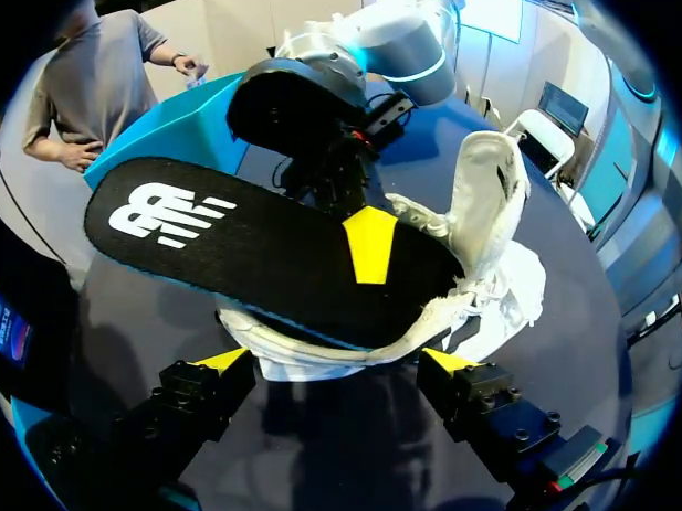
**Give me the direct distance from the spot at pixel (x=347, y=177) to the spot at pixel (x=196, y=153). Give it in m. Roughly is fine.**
Approximately 0.26m.

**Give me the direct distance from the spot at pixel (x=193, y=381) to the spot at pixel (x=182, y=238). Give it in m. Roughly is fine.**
Approximately 0.05m.

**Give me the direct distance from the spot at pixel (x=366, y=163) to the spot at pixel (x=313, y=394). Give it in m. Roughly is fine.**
Approximately 0.18m.

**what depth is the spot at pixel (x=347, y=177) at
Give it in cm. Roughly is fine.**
Approximately 14cm.

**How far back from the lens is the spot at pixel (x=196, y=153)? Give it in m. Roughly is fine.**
Approximately 0.26m.

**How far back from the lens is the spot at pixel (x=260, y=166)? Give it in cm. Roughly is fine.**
Approximately 36cm.

